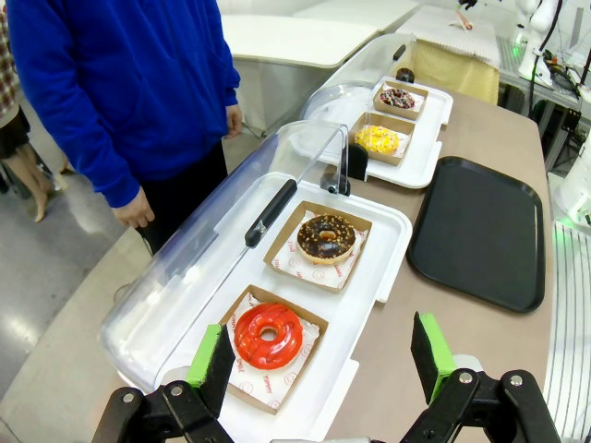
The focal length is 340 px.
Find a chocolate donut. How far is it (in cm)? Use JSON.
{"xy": [327, 235], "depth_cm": 53.6}
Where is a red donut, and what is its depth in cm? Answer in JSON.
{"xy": [265, 354], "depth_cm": 39.9}
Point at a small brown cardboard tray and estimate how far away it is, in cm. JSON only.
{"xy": [263, 295], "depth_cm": 46.8}
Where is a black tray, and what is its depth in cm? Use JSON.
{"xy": [476, 244], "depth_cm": 54.6}
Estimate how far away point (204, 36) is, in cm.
66.2
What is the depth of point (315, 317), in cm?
44.0
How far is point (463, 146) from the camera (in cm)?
73.3
